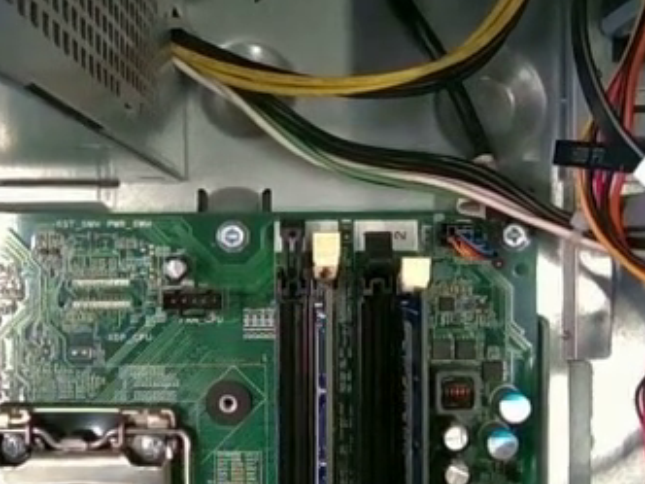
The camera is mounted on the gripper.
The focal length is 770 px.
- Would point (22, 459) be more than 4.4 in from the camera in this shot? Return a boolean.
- True
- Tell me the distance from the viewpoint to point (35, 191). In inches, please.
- That's 7.8 in.
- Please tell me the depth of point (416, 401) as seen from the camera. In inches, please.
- Approximately 7.2 in.
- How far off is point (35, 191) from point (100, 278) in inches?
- Close to 1.1 in.
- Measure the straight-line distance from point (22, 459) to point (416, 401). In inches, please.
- Around 4.0 in.
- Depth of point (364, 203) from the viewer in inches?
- The camera is 8.1 in from point (364, 203).
